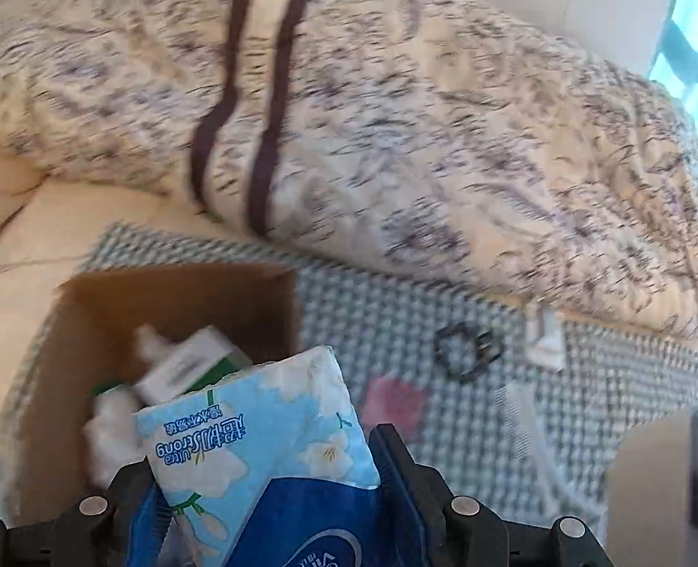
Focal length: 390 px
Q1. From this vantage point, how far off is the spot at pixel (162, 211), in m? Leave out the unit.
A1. 0.552

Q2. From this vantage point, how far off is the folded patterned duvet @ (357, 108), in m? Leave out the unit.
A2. 0.578

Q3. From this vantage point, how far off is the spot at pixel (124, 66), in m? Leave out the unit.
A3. 0.525

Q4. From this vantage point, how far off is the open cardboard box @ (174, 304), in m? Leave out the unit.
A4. 0.348

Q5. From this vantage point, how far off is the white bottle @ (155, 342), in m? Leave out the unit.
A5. 0.373

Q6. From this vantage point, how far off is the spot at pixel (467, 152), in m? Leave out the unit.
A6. 0.546

